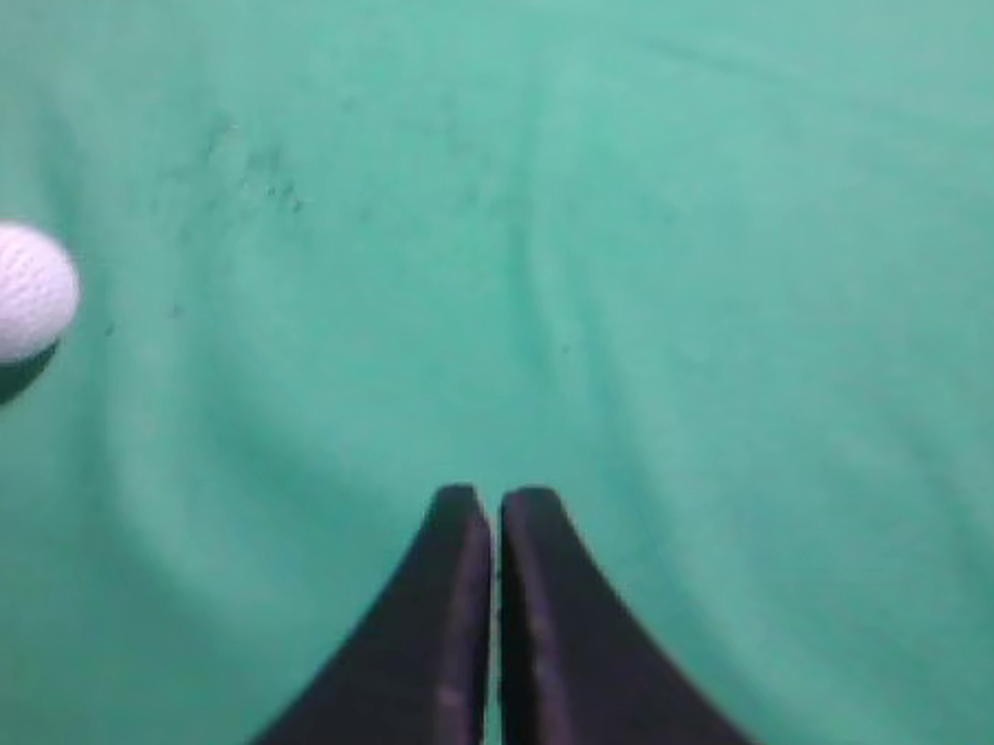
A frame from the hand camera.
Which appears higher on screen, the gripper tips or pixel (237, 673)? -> the gripper tips
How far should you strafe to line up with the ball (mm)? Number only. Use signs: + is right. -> -127
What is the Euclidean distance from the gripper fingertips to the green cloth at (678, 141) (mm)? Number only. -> 273
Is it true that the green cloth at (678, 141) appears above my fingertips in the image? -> yes
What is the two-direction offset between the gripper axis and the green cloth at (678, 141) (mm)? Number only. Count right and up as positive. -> (73, -51)
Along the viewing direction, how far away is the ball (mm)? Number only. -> 294
